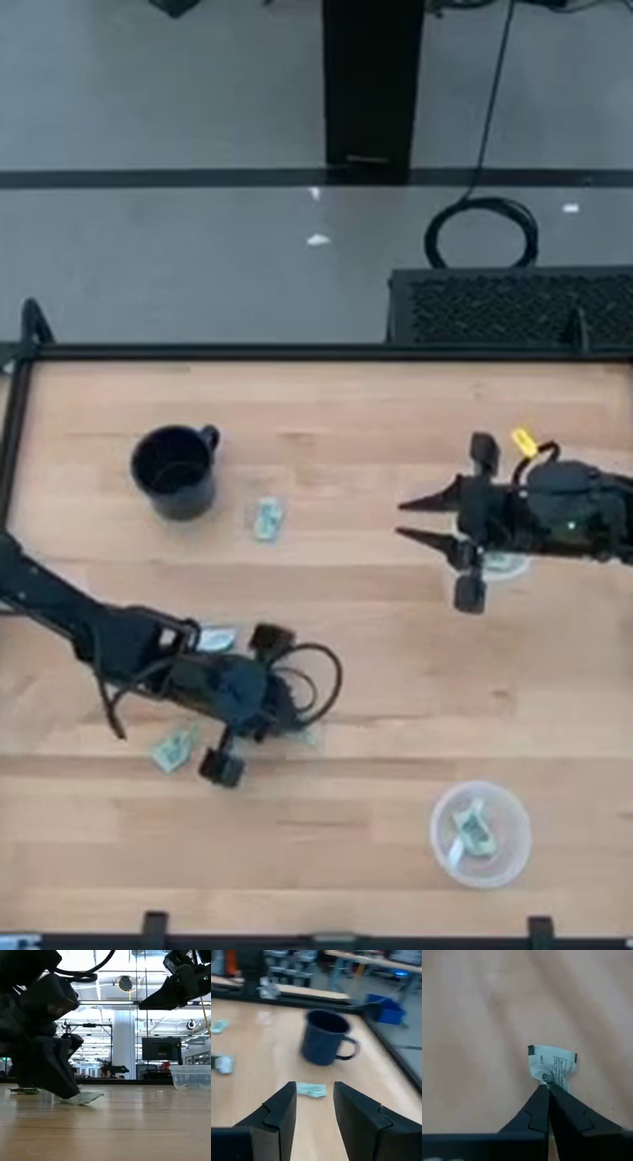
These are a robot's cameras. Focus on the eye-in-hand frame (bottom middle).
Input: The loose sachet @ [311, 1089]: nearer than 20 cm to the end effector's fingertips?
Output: no
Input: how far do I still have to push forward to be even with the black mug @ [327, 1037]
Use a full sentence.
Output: Along the tool axis, the black mug @ [327, 1037] sits beyond the tool tip by 25.5 cm.
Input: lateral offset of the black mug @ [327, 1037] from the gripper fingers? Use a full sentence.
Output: For the fingers to line up with the black mug @ [327, 1037], the hand should shift 4.9 cm to the right.
